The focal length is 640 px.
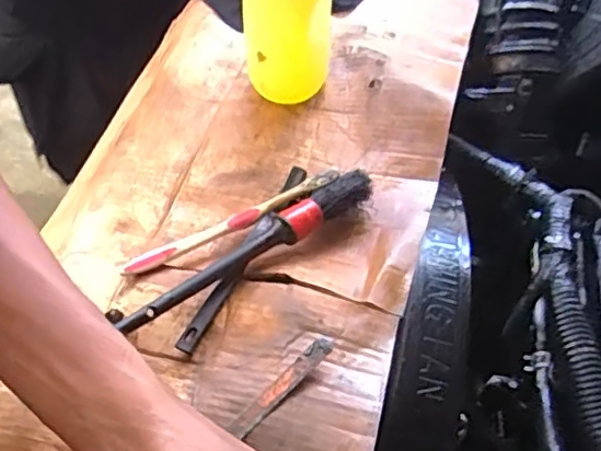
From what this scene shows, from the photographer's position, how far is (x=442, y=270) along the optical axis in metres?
0.467

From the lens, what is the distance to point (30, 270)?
0.319 meters

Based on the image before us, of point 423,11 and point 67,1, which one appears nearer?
point 423,11

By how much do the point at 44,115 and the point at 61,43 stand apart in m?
0.126

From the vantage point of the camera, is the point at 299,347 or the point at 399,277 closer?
the point at 299,347

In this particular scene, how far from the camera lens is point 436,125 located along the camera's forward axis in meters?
0.538

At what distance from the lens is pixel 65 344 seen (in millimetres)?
303

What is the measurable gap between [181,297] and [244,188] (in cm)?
12.1

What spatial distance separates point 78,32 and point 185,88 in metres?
0.481

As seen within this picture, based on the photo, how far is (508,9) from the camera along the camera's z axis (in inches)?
25.36

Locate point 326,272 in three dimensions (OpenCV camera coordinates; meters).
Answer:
(0.017, 0.033, 0.451)

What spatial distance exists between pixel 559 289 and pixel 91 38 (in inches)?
31.43

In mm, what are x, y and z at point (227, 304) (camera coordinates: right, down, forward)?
(-51, 55, 436)

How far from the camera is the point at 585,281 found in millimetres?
498

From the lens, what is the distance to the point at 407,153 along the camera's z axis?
0.532 meters

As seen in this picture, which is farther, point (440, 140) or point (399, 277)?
point (440, 140)

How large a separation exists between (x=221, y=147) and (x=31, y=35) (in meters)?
0.609

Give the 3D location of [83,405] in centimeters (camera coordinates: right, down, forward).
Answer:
(-10.4, 8.6, 29.5)

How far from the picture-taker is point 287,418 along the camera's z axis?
0.373 metres

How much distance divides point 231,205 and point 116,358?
0.224 meters

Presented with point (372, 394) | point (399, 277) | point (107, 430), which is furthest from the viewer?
point (399, 277)

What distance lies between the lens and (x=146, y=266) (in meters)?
0.453

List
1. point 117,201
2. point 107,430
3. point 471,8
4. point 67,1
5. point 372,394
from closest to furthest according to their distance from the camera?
point 107,430, point 372,394, point 117,201, point 471,8, point 67,1
